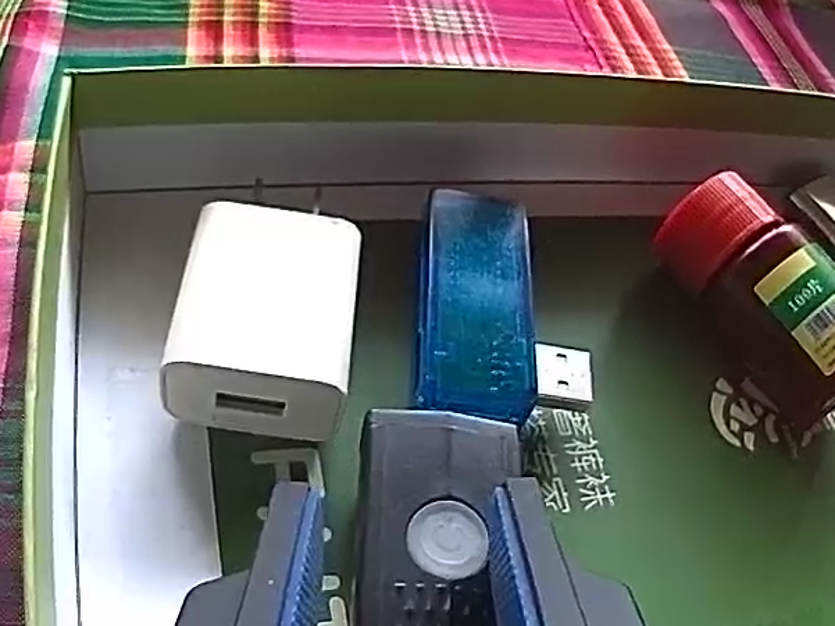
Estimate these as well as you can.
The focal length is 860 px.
Input: If a flashlight at the red-capped brown bottle located at [782, 287] were aimed straight at the round button located at [449, 540], which way across the photo would its beam point, right or left?
Output: Left
Input: A horizontal scan of the image sees the white charger before the red-capped brown bottle located at [782, 287]. At which edge, left or right, does the scan finish?
Output: Right
Input: Someone told to hand over the right one of the white charger and the round button located at [449, 540], as seen in this photo, gives the white charger. Was that wrong?
Output: Yes
